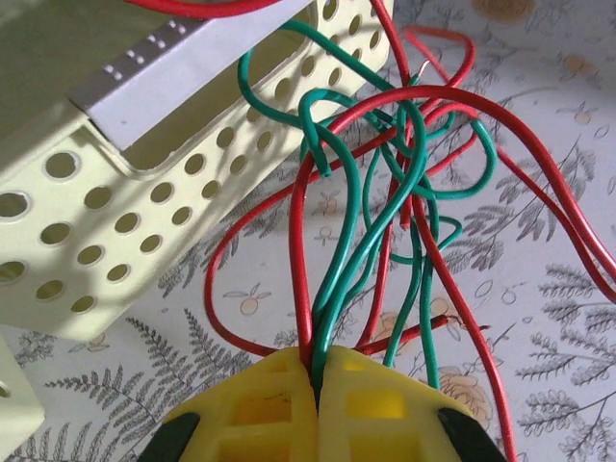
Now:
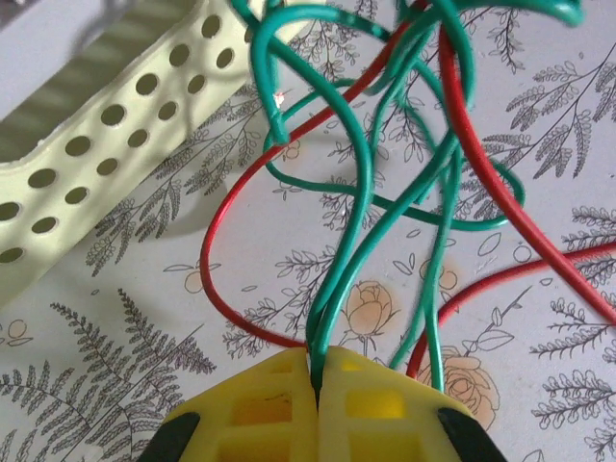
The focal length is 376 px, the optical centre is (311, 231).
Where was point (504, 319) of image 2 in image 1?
[495, 347]
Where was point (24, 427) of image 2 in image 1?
[99, 420]
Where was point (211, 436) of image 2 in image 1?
on the gripper
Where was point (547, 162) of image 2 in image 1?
[526, 228]
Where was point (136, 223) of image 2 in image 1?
[201, 257]
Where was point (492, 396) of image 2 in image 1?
[486, 408]
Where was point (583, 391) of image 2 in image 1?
[557, 406]
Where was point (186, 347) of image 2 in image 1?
[240, 359]
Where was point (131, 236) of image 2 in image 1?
[197, 266]
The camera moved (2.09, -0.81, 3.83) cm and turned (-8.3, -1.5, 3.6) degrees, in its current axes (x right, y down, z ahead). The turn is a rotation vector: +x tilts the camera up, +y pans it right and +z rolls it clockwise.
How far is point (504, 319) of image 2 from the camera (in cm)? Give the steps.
Same point in image 1: (495, 347)
Lens distortion: small
Without the rotation = (495, 347) rotated by (8.3, 1.5, -3.6) degrees = (507, 279)
Shift in y = 279 - 319 = -40 px
Pixels from centre = 279 - 231 = 48 px
Depth = (focal length × move down - pixels from centre × move ahead) / shift = (376 × (-0.81) - 48 × 3.83) / (-40) = (-304.56 - 183.84) / (-40) = -488.4 / (-40) = 12.2 cm
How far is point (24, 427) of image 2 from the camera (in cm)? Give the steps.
Same point in image 1: (99, 420)
Lens distortion: small
Without the rotation = (99, 420) rotated by (8.3, 1.5, -3.6) degrees = (134, 365)
Shift in x = 134 - 24 = 110 px
Pixels from centre = 134 - 311 = -177 px
Depth = (focal length × move right - pixels from centre × move ahead) / shift = (376 × 2.09 - (-177) × 3.83) / 110 = (785.84 - (-677.91)) / 110 = 1463.75 / 110 = 13.3 cm
